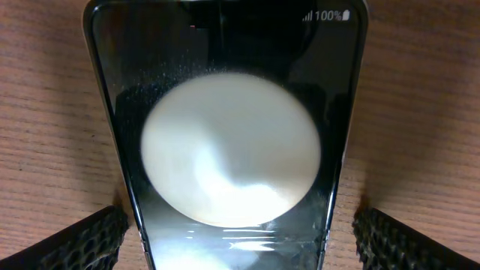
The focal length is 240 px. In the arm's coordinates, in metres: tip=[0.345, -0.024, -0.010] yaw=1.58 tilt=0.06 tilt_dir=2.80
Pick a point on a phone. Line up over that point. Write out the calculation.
Phone: pixel (162, 42)
Spot straight below the gripper: (239, 221)
Offset right in the picture ≈ -0.020 m
Offset up in the picture ≈ 0.065 m
Picture right, in the arm's axes = (cos(yaw), sin(yaw)) = (cos(1.58), sin(1.58)) = (-0.009, 1.000)
Picture up, in the arm's axes = (-sin(yaw), cos(yaw)) = (-1.000, -0.009)
Move = offset right * picture right + offset up * picture up = -0.020 * (-0.009, 1.000) + 0.065 * (-1.000, -0.009) = (-0.065, -0.021) m
New position = tip + move = (0.345, -0.024) + (-0.065, -0.021) = (0.280, -0.045) m
Length of the move = sqrt((-0.065)^2 + (-0.021)^2) = 0.068 m
Lined up to begin with (within 0.02 m)? 0.068 >= 0.02, so no
